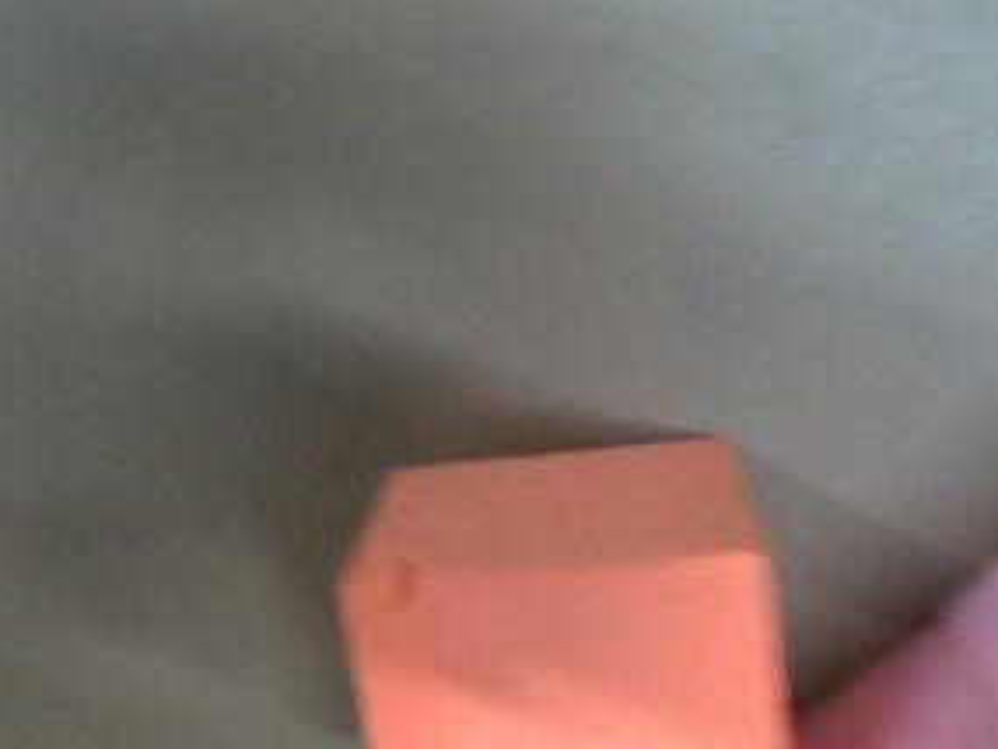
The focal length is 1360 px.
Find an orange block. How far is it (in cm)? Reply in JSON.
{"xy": [562, 614], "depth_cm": 19.6}
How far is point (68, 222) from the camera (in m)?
0.255
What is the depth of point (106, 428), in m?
0.262
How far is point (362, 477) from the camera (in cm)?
25.5
